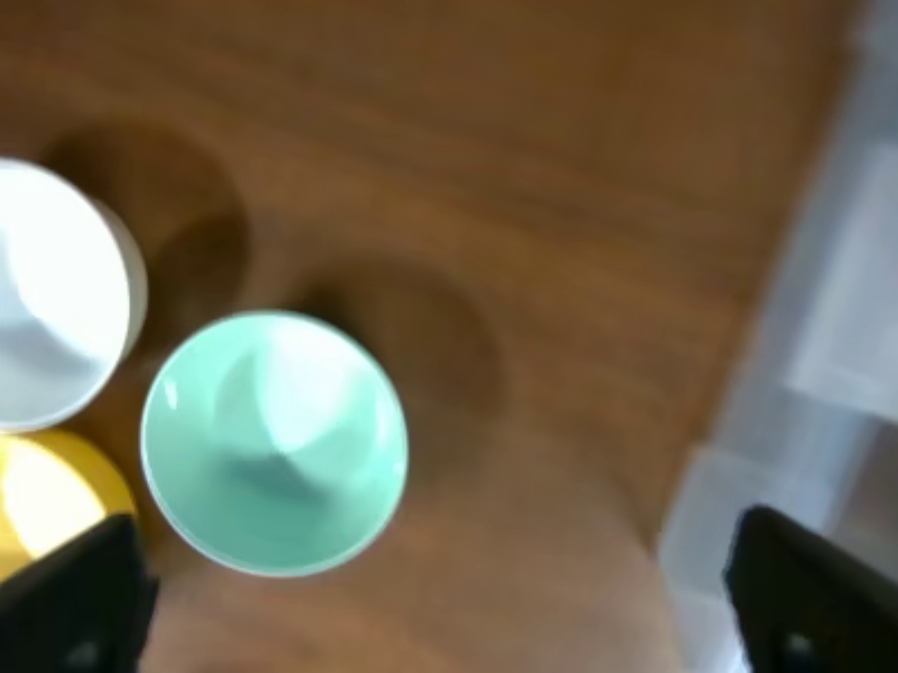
If the photo were rotated a quarter turn clockwise, would the green cup end up nearer the bottom or top?
=> top
Seen through the front of a slide of this image, which side holds the green cup, right or left?
=> left
